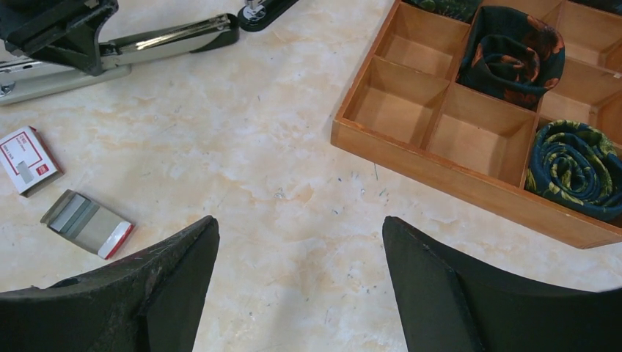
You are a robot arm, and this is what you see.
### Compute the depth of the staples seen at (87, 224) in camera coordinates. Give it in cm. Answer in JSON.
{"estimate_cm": 30.3}

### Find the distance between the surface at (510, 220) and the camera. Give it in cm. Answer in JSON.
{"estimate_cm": 30.5}

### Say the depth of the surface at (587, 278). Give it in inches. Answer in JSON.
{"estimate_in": 11.3}

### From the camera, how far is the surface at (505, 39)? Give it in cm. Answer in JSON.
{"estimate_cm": 31.0}

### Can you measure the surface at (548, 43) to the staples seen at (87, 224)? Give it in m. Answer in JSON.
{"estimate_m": 0.476}

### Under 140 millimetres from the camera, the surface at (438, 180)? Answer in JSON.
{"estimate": false}

